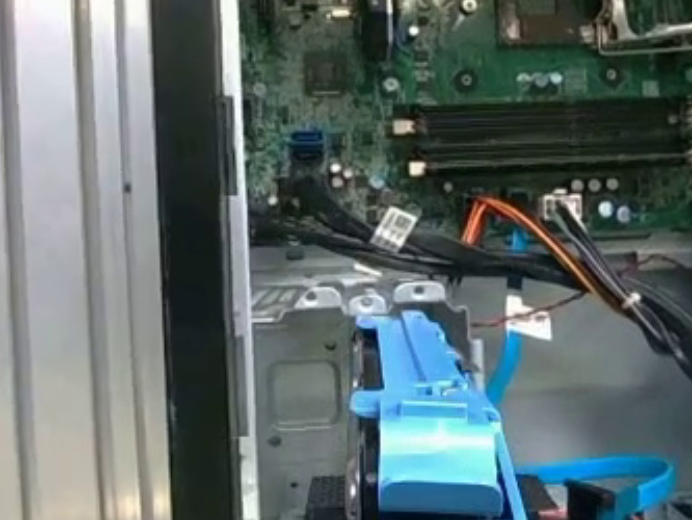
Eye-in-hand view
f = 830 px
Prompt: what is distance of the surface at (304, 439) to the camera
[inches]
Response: Roughly 17.0 in.

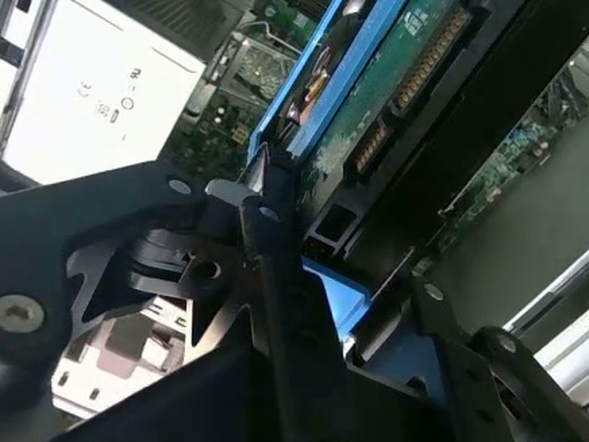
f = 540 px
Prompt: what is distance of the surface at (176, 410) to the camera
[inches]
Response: Roughly 2.7 in.

